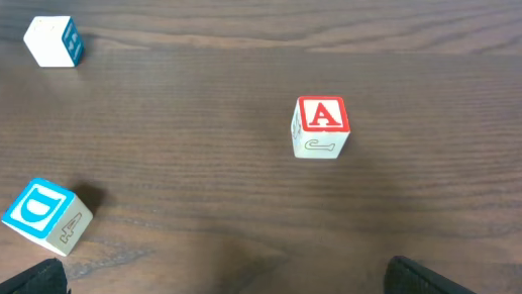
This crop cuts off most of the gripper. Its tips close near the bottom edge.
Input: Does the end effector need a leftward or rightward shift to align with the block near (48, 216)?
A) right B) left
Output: B)
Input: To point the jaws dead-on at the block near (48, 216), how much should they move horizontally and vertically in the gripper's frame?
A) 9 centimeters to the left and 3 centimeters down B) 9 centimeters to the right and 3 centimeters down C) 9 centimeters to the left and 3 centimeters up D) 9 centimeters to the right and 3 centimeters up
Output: A)
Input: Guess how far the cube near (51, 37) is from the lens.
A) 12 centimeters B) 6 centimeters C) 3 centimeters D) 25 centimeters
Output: D)
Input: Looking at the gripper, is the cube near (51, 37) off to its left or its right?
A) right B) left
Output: B)
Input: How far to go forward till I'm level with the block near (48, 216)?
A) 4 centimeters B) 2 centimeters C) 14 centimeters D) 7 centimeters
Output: D)
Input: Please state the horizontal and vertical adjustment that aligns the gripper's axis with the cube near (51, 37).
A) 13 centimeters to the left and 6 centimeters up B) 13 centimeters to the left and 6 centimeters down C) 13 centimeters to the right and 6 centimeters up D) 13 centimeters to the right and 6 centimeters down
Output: A)
